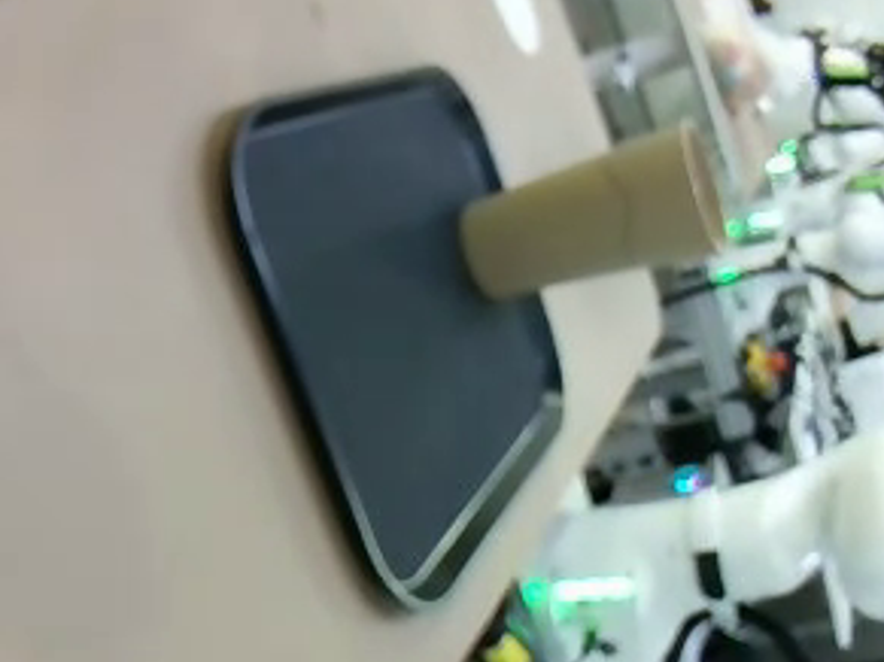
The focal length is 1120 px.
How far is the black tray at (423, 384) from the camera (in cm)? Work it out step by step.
Physical size ≈ 26.2 cm
Opposite edges: (327, 91), (481, 542)
Apparent size = √((481 - 327)² + (542 - 91)²) = 477 px
Distance from the camera = focal length · physical size / apparent size = 1120 · 26.2 / 477 = 61.5 cm
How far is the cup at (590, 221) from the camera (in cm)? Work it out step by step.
Physical size ≈ 6.9 cm
Opposite edges: (580, 164), (600, 274)
Apparent size = √((600 - 580)² + (274 - 164)²) = 112 px
Distance from the camera = focal length · physical size / apparent size = 1120 · 6.9 / 112 = 69.0 cm
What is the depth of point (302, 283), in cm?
52.2
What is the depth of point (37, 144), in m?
0.39
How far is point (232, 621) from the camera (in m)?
0.43
